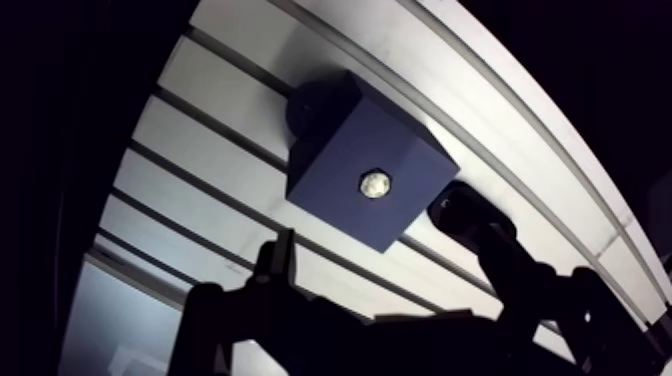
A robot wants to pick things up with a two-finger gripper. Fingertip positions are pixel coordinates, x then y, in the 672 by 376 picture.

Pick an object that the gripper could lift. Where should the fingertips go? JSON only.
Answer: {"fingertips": [[281, 184], [363, 73]]}

